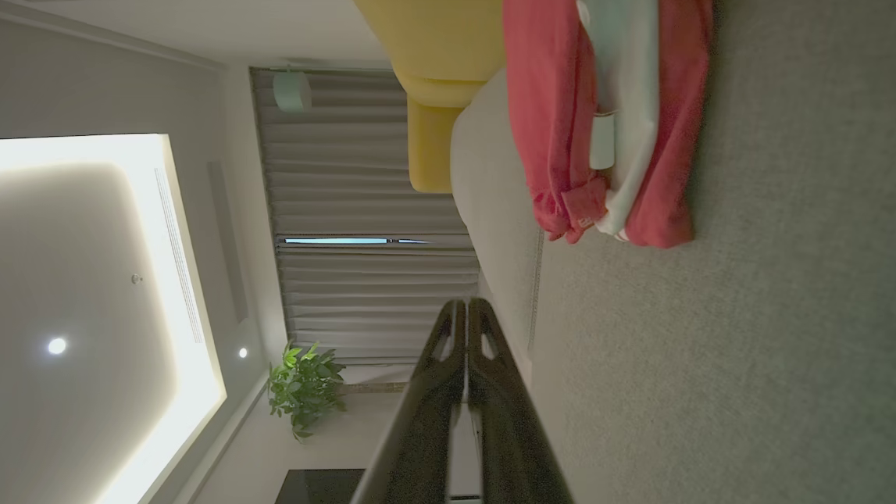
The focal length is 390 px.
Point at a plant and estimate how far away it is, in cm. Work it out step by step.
Position in the image: (303, 383)
Endpoints: (271, 412), (338, 363)
Size in pixels = √((338 − 271)² + (412 − 363)²) = 83 px
Actual size ≈ 75.7 cm
Distance = focal length × actual size ÷ size in pixels = 390 × 75.7 ÷ 83 = 355.7 cm
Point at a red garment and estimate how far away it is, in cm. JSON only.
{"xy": [658, 224], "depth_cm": 16.8}
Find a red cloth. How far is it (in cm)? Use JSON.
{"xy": [546, 41], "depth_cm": 17.2}
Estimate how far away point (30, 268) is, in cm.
167.8
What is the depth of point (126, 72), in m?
2.25
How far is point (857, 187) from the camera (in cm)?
10.4
